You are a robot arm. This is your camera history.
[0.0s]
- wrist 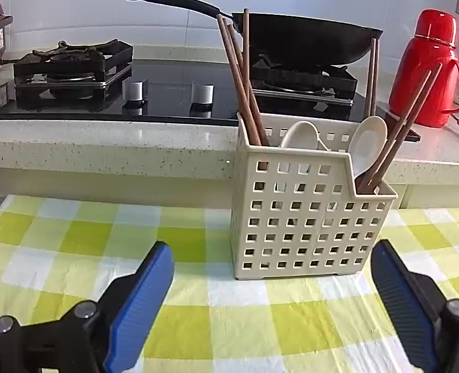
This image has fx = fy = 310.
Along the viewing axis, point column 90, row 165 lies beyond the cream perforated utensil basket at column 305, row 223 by 7.3cm.
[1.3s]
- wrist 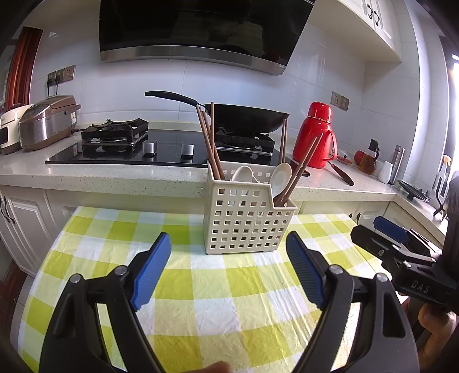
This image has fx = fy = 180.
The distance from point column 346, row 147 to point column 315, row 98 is 47.5cm.
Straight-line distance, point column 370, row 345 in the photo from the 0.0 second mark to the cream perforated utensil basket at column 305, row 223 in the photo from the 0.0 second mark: 13.2cm.
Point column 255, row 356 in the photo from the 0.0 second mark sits 23.5cm from the camera.
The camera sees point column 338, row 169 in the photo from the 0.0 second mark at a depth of 24.3cm.
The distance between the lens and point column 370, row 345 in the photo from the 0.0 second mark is 24.1cm.
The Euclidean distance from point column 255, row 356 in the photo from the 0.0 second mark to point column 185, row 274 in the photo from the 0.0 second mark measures 11.1cm.
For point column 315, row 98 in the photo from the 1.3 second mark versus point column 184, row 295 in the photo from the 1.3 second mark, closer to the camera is point column 184, row 295 in the photo from the 1.3 second mark.
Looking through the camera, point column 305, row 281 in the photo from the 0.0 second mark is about 31.3cm away.
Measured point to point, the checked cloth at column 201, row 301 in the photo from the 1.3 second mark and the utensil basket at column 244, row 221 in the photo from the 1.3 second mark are 14.0cm apart.
